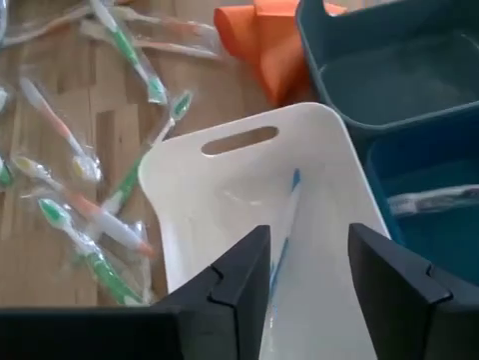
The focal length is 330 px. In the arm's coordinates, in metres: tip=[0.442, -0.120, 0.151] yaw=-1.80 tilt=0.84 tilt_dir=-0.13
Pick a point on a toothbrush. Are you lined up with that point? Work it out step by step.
Toothbrush: at (85, 165)
Spot straight below the gripper: (320, 297)
Gap right in the picture ≈ -0.205 m
Gap up in the picture ≈ 0.112 m
Picture right, in the arm's axes = (cos(yaw), sin(yaw)) = (cos(-1.80), sin(-1.80)) = (-0.227, -0.974)
Picture up, in the arm's axes = (-sin(yaw), cos(yaw)) = (0.974, -0.227)
Move = gap right * picture right + gap up * picture up = -0.205 * (-0.227, -0.974) + 0.112 * (0.974, -0.227) = (0.156, 0.174) m
Goal = tip + move = (0.442, -0.120) + (0.156, 0.174) = (0.598, 0.054) m
Length of the move = sqrt(0.156^2 + 0.174^2) = 0.234 m
Lined up (within 0.02 m)? 0.234 >= 0.02, so no
